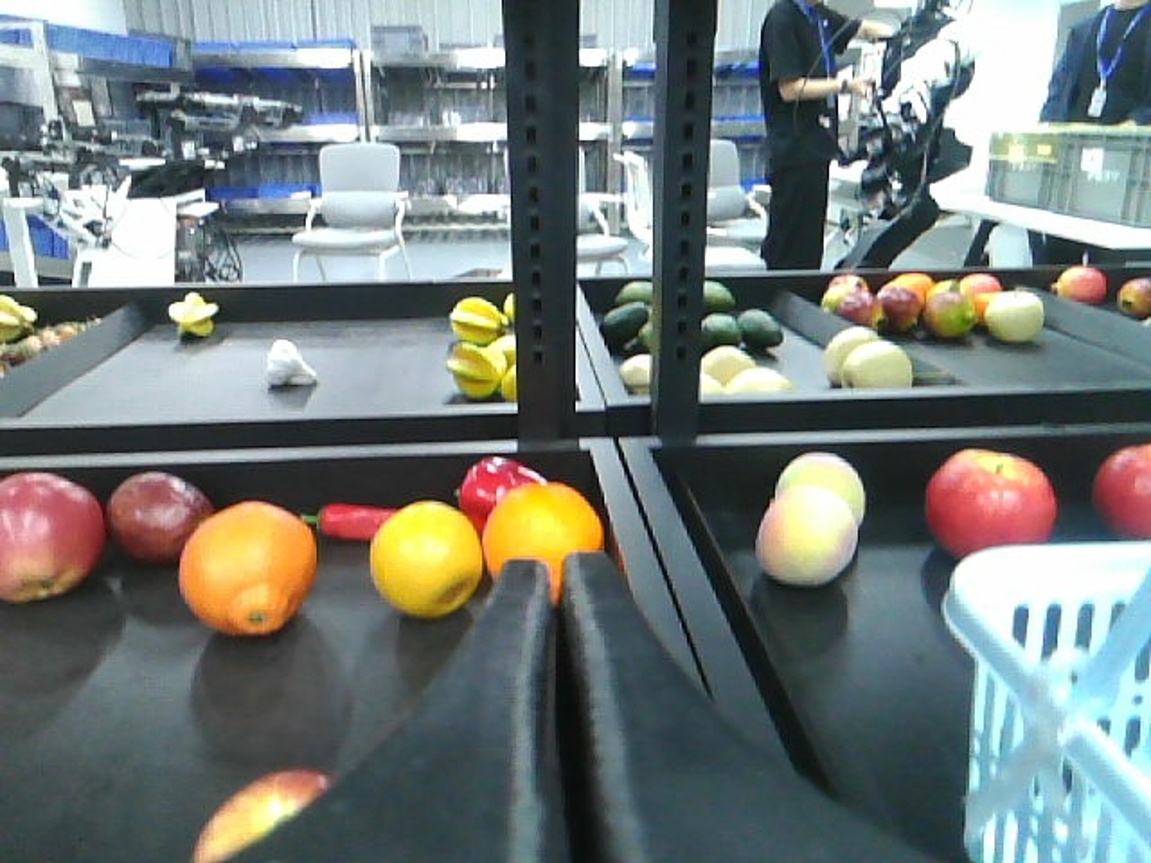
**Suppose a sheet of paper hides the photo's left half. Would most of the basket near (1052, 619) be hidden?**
no

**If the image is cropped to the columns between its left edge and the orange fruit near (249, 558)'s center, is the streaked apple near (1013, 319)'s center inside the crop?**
no

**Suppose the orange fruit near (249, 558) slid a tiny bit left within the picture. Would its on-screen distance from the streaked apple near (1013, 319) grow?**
yes

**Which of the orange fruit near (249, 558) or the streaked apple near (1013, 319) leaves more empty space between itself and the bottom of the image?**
the streaked apple

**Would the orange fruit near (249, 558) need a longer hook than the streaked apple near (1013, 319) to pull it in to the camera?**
no

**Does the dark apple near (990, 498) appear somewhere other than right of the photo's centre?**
no

